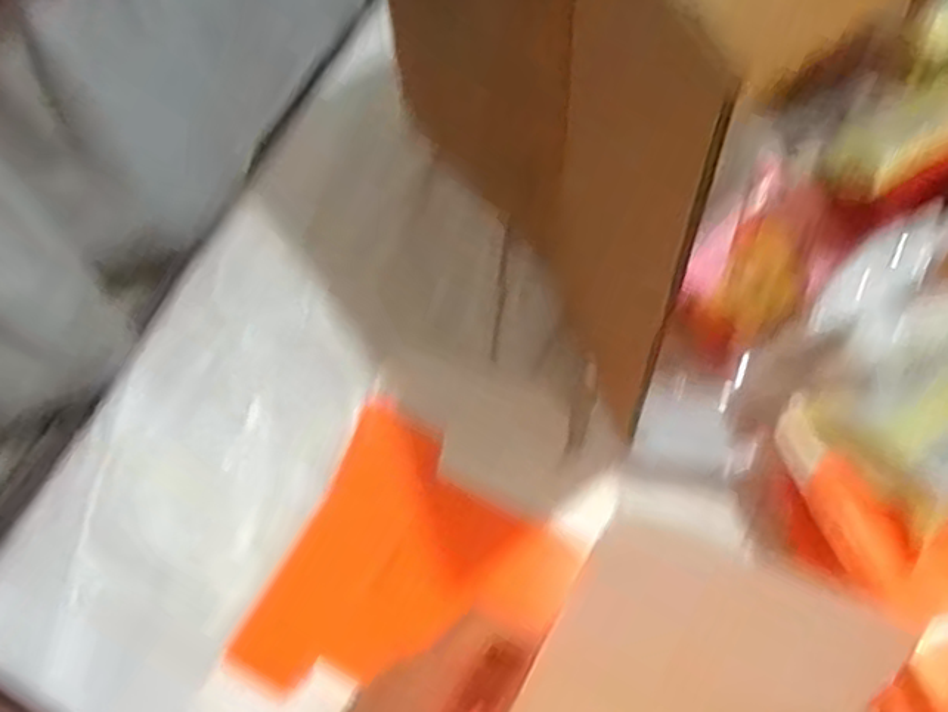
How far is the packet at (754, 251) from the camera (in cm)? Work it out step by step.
Opposite edges: (823, 193), (691, 358)
True span ≈ 11.9 cm
Span in pixels = √((823 − 691)² + (358 − 193)²) = 211 px
Focal length ≈ 890 px
Distance from the camera = focal length × true span ÷ span in pixels = 890 × 11.9 ÷ 211 = 50.2 cm
